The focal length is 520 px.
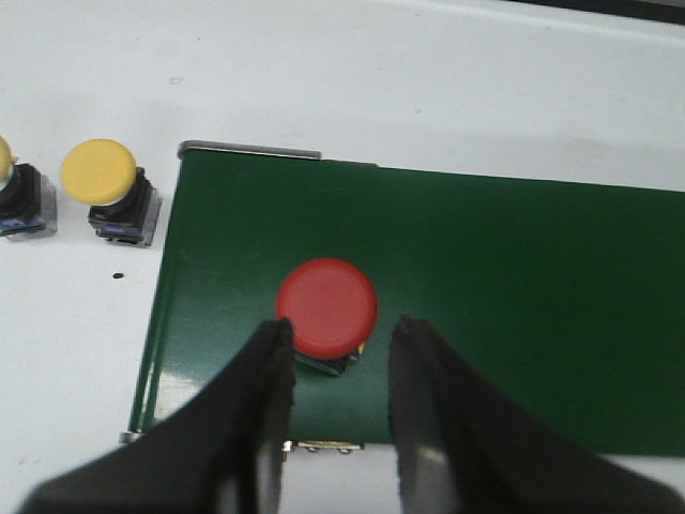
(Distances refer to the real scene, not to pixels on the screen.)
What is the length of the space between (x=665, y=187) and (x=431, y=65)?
0.196 meters

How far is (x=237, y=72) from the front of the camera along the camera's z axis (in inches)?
15.45

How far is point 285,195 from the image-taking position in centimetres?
28.9

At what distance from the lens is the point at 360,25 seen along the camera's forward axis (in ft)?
1.372

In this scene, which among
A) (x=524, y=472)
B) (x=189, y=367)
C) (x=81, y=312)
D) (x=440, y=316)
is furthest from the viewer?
(x=81, y=312)

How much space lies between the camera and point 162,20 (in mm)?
402

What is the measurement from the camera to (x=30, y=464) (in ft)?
0.969

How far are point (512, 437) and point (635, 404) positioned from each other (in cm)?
23.7

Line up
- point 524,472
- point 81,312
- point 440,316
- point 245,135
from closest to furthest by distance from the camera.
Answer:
point 524,472, point 440,316, point 81,312, point 245,135

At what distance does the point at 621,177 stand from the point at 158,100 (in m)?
0.342

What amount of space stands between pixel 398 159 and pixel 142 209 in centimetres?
17.7

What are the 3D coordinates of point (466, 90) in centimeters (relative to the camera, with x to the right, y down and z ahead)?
(9.4, -11.0, 40.6)

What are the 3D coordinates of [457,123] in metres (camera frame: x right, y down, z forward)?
(0.086, -0.082, 0.394)

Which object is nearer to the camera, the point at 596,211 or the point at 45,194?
the point at 596,211

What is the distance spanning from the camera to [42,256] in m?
0.333

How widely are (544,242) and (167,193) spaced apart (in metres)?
0.240

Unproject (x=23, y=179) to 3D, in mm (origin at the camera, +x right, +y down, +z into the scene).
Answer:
(-185, -31, 306)

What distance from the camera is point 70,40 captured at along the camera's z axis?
39.0 centimetres

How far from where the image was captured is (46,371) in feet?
1.023

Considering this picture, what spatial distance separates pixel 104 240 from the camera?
0.340 m

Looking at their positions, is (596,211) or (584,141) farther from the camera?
(584,141)

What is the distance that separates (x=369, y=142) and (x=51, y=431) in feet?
0.885
